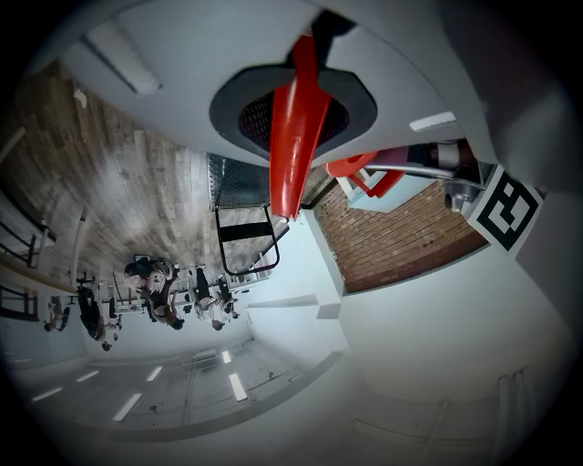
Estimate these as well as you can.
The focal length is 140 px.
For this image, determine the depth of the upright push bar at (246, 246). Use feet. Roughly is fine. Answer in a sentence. The upright push bar at (246, 246) sits about 9 feet away.
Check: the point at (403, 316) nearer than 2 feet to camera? No.
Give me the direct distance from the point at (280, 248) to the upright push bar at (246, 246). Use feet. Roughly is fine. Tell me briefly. approx 2 feet
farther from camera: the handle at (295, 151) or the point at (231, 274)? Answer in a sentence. The point at (231, 274), it's more distant.
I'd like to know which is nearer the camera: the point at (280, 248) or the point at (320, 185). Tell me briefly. The point at (320, 185), it seems.
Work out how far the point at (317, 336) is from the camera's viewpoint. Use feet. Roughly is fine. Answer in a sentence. The camera is 7 feet from the point at (317, 336).
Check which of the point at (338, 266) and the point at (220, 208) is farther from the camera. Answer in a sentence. The farther one is the point at (338, 266).
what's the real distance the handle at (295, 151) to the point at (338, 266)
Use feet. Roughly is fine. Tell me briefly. ~6 feet
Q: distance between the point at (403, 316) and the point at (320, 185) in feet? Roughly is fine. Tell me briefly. Somewhere around 6 feet.
